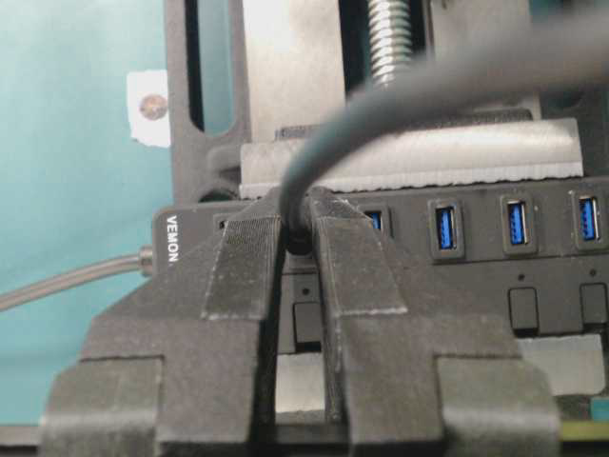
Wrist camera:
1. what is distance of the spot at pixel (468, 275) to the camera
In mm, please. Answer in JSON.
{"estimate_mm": 179}
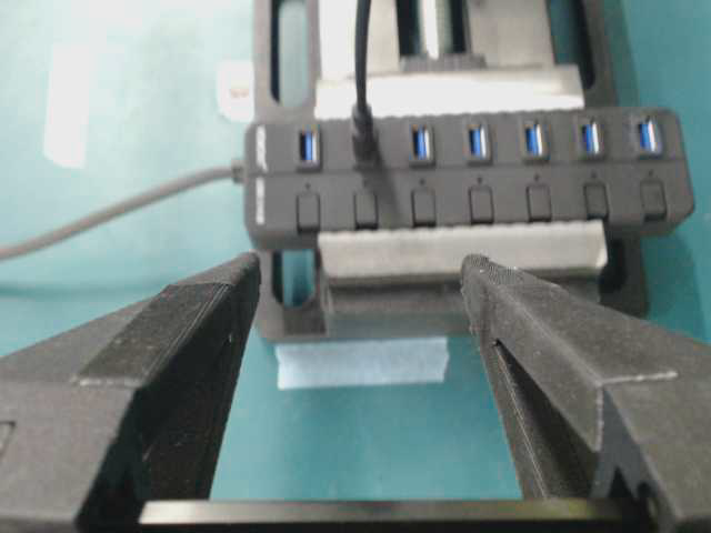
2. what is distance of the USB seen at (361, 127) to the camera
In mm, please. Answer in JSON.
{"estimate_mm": 243}
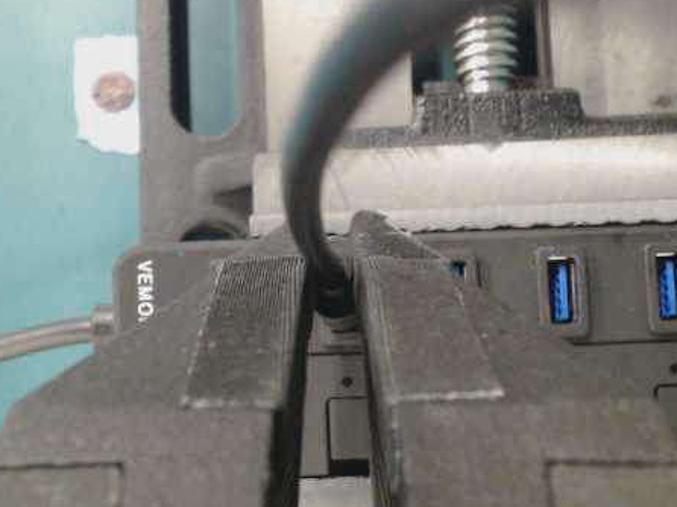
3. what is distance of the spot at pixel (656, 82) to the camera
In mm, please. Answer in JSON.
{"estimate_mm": 220}
